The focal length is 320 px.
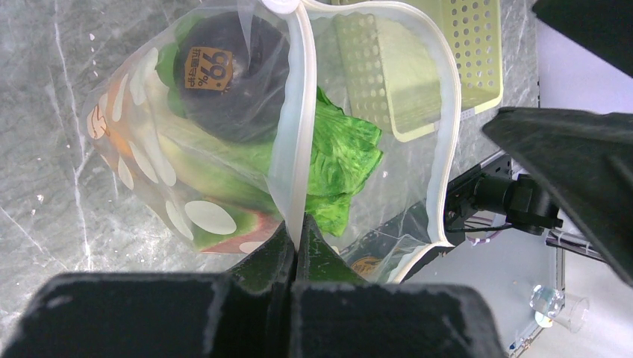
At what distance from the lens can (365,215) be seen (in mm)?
463

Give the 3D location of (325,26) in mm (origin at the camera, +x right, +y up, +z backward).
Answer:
(11, 183, -379)

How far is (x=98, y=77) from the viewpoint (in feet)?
0.911

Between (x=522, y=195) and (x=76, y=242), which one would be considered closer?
(x=76, y=242)

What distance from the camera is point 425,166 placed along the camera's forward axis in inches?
20.07

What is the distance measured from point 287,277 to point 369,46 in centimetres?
31.8

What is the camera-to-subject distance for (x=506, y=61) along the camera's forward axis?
577mm

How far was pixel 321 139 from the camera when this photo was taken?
203mm

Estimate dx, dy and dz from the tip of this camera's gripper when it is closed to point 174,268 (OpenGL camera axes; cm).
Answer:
(-14.3, -7.5, -19.0)

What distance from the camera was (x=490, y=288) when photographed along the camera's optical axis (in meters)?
0.679

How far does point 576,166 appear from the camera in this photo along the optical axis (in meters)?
0.109

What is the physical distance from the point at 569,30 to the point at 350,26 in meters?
0.244

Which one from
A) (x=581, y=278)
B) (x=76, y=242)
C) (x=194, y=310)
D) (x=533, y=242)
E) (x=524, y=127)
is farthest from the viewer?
(x=581, y=278)

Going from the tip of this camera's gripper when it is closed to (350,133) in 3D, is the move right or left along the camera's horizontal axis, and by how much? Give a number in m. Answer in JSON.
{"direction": "right", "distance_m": 0.030}

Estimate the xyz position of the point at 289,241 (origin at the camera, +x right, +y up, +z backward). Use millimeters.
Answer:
(-9, -20, -106)

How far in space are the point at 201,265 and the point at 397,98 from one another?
1.097 feet

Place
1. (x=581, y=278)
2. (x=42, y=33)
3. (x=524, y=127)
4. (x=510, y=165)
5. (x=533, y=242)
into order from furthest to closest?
(x=581, y=278), (x=533, y=242), (x=510, y=165), (x=42, y=33), (x=524, y=127)

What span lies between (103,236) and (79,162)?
7.2 centimetres

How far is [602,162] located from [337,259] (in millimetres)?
92

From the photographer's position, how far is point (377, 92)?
0.353 meters

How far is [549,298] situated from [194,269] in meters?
0.831

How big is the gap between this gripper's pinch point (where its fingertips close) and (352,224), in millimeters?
314

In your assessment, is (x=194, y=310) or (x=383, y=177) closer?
(x=194, y=310)

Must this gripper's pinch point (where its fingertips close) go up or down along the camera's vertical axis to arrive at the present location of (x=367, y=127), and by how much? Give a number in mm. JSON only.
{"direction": "up", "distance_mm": 58}

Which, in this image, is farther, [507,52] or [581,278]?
[581,278]

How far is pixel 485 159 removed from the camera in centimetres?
59.4

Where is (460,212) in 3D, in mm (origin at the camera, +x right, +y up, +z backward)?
(255, -56, -563)
